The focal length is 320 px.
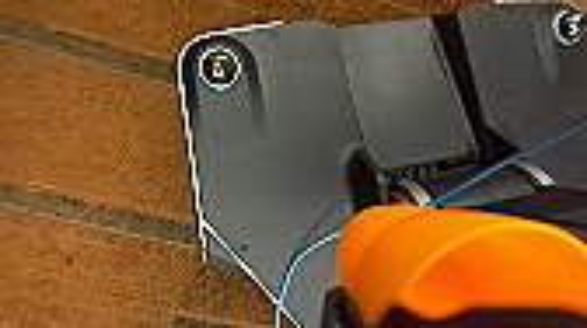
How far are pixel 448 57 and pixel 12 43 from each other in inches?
32.56

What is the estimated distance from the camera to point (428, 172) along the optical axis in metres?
0.446

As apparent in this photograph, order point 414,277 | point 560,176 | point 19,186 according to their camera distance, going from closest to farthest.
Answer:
point 414,277 → point 560,176 → point 19,186

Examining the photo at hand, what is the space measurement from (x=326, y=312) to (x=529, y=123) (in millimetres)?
524

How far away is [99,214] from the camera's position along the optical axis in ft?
2.160

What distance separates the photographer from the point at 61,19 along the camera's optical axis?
0.650 metres

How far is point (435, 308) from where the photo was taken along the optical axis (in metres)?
0.143

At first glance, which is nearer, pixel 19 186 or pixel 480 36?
pixel 480 36

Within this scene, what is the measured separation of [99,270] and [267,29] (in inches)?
23.32

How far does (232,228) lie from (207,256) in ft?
0.155

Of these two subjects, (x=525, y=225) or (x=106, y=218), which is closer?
(x=525, y=225)

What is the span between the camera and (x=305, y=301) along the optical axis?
392mm

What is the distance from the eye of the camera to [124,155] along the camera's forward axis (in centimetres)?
66.5

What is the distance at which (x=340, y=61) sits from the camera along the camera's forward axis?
446 mm

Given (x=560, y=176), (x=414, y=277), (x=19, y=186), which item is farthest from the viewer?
(x=19, y=186)

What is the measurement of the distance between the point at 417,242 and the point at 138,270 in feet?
2.286

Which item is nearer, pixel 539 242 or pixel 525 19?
pixel 539 242

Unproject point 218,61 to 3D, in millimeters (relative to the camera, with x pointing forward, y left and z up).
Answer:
(410, 97, 134)

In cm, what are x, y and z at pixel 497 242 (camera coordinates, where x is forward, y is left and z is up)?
(13.6, -8.8, -3.4)

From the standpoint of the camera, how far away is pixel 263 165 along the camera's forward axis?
1.340ft

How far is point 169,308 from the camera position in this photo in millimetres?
679

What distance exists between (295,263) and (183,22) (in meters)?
0.571

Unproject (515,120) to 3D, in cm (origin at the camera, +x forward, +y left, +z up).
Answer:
(48.6, -34.0, 6.7)
